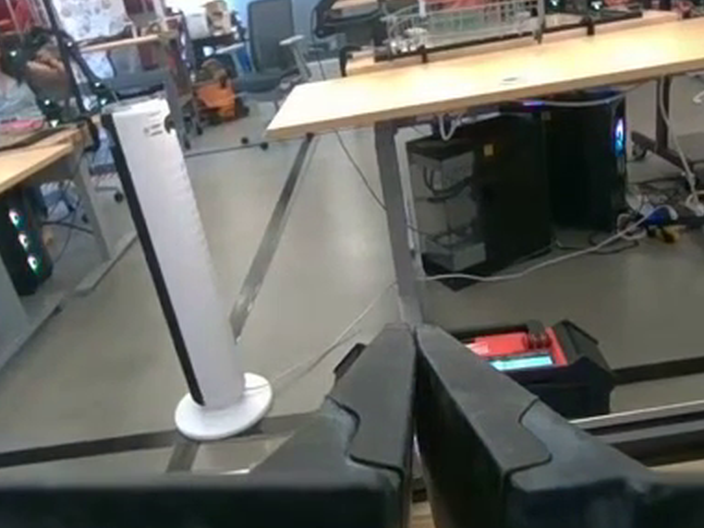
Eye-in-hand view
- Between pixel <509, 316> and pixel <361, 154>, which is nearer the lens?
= pixel <509, 316>
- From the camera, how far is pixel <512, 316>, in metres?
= 2.03
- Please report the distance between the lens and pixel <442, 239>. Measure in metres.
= 2.30
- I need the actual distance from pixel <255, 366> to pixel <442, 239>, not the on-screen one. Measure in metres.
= 0.84
